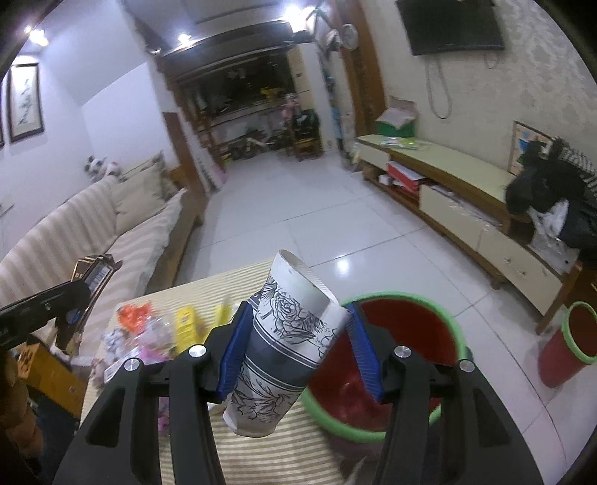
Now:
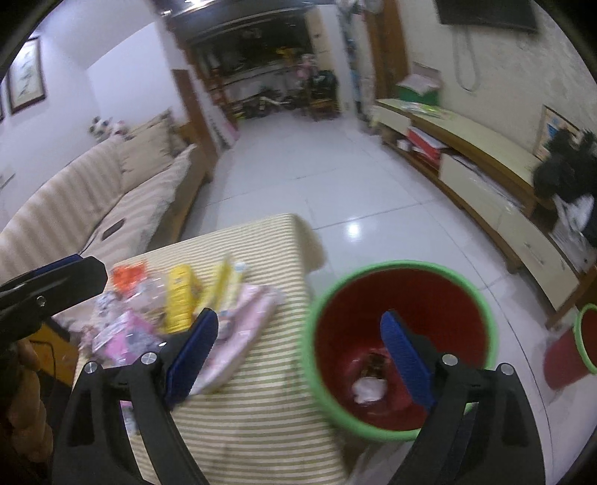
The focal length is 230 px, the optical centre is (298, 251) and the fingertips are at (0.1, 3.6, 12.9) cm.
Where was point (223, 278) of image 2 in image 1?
[223, 317]
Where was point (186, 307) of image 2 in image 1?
[194, 342]
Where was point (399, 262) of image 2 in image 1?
[377, 294]
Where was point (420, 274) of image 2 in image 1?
[396, 303]
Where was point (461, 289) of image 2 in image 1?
[434, 314]
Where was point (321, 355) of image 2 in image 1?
[314, 378]
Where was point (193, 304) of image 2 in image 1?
[199, 340]
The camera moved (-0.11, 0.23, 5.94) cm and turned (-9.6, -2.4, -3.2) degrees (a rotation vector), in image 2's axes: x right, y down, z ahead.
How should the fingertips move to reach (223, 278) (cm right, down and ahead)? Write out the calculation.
Same point in image 1: (223, 317)
Lens distortion: too large to triangulate
Estimated depth ≈ 35.0 cm
Right of the camera ≈ -12.0 cm
Down from the camera ≈ 4.4 cm
Offset = (right, down, depth) − fingertips = (-12.0, 4.4, 35.0) − (0.1, 3.6, 12.9) = (-12.1, 0.8, 22.1) cm
Between the fingers? no
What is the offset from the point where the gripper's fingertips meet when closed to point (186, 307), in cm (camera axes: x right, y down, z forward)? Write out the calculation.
Same point in image 1: (194, 342)
Lens distortion: too large to triangulate
Estimated depth ≈ 28.7 cm
Right of the camera ≈ -15.7 cm
Down from the camera ≈ 7.8 cm
Offset = (right, down, depth) − fingertips = (-15.7, 7.8, 28.7) − (0.1, 3.6, 12.9) = (-15.8, 4.2, 15.8) cm
Between the fingers? no
